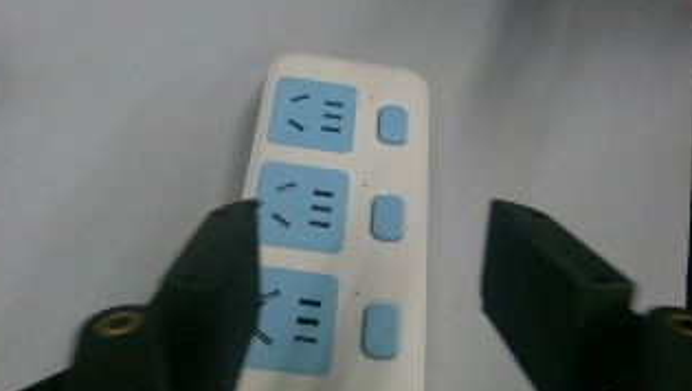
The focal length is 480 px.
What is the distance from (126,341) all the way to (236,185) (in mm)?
154

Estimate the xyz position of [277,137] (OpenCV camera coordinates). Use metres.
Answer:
(-0.027, -0.023, 0.190)

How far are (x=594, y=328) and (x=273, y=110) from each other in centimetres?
15.1

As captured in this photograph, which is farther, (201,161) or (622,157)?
(622,157)

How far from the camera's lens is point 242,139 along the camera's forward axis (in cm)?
22.2

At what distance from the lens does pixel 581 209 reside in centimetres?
22.7

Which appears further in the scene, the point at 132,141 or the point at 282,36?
the point at 282,36

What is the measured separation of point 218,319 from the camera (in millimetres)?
70

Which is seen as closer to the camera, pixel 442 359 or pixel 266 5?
pixel 442 359

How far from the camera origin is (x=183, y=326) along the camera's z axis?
69 mm

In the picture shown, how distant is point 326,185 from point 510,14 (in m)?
0.170

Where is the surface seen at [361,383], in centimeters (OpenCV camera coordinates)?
(0.5, 6.1, 15.5)

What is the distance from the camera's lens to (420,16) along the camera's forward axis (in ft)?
0.879

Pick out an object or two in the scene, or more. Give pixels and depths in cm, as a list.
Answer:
- blue switch [389,216]: 18.0 cm

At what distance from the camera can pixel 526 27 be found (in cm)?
27.4

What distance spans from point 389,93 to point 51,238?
0.506 ft

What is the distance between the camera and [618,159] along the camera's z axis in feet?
0.795

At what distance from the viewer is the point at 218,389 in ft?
0.236
